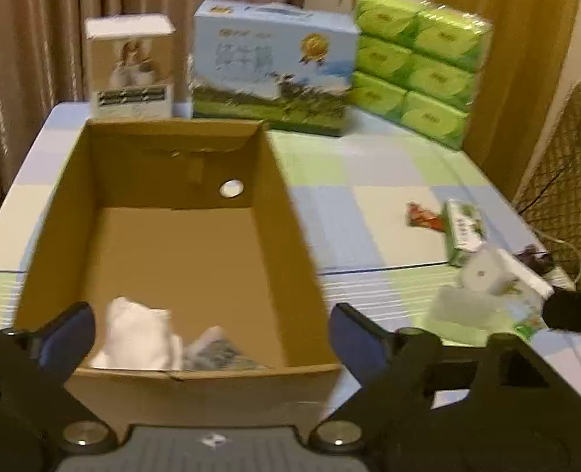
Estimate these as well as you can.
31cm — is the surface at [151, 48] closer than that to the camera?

No

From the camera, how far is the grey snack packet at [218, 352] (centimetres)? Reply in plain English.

Seen from the camera, the grey snack packet at [218, 352] lies at a depth of 37cm.

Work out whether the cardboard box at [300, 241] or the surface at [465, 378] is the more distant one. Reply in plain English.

Comparing how far the cardboard box at [300, 241] and the surface at [465, 378] are from the camera, the farther is the cardboard box at [300, 241].

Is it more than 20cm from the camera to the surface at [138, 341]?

Yes

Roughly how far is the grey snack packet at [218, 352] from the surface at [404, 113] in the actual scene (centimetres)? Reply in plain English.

The vector from the grey snack packet at [218, 352] to the surface at [404, 113] has a length of 65cm.

